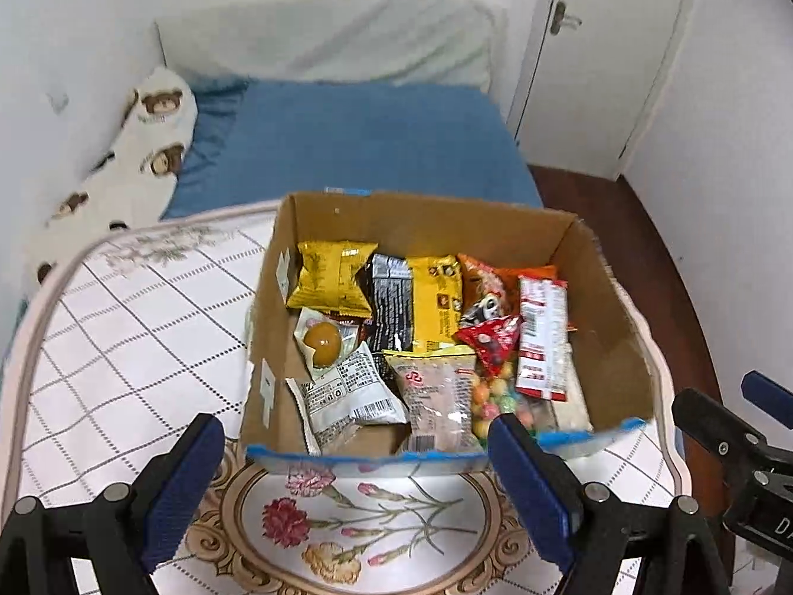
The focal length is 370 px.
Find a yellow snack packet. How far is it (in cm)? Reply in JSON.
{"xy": [326, 285], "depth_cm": 34.0}
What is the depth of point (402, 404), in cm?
28.9
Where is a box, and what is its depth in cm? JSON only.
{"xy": [405, 224], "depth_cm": 36.6}
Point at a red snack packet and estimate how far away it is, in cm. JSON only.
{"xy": [493, 338], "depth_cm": 30.8}
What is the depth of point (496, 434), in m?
0.105
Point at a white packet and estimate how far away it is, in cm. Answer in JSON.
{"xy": [349, 397], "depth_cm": 28.7}
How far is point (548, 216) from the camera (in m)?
0.347
